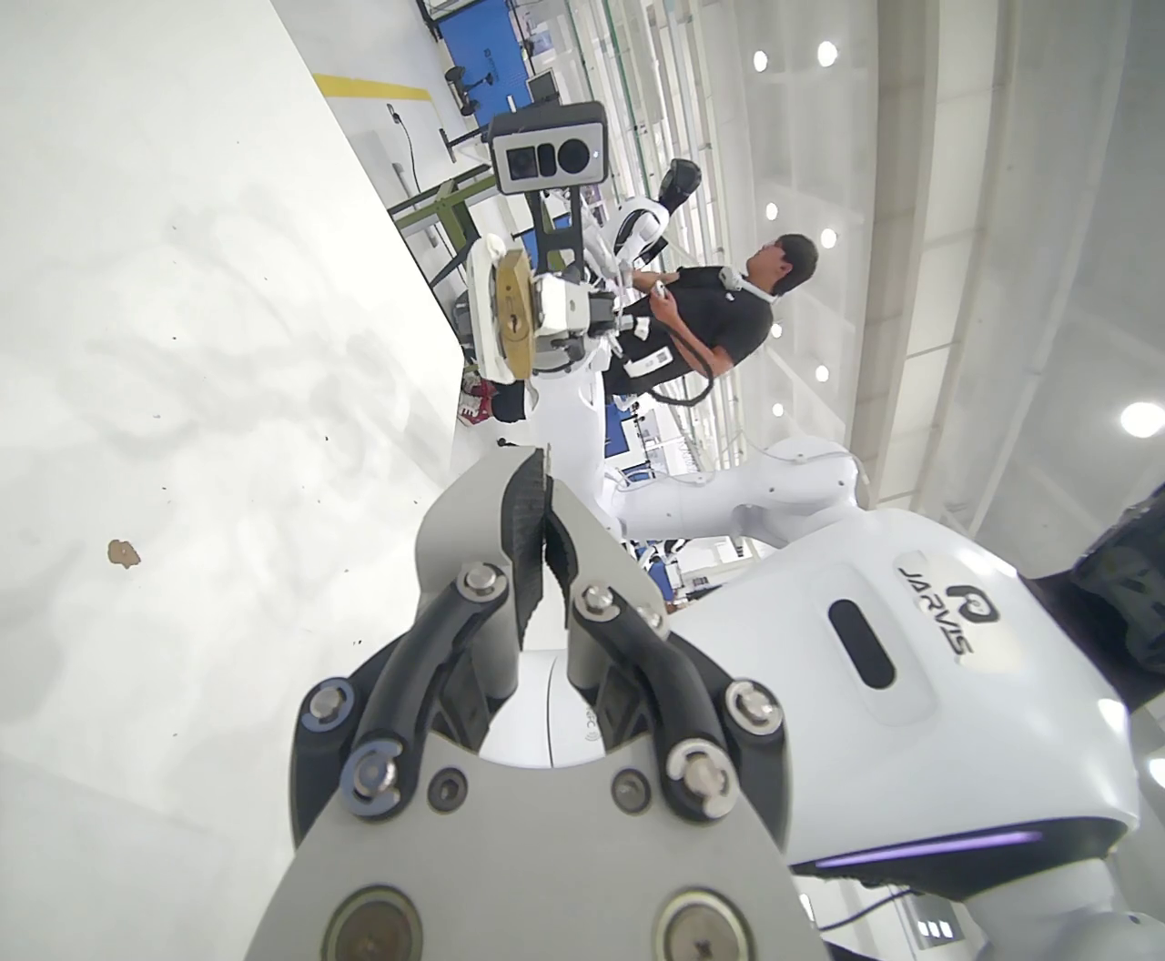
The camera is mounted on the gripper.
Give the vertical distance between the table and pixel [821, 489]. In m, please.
Approx. 0.414 metres

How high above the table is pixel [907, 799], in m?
Approx. 0.329 metres

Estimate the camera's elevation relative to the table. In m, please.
Approx. 0.221 metres

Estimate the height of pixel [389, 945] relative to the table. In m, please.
Approx. 0.182 metres

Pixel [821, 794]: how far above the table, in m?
Approx. 0.281 metres

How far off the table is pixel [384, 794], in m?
Approx. 0.178 metres

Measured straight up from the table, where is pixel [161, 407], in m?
Approx. 0.000 metres

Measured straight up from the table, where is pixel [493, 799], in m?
Approx. 0.191 metres

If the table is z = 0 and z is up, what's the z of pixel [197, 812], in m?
Approx. 0.000 metres

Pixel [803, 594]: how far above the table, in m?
Approx. 0.326 metres

